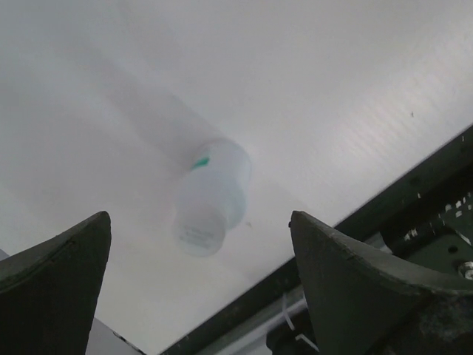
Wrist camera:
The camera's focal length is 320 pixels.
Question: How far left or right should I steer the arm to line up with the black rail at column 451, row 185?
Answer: Right by 18.3 cm

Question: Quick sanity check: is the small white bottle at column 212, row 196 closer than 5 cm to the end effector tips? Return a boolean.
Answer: True

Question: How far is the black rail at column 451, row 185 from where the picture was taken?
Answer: 23.1 cm

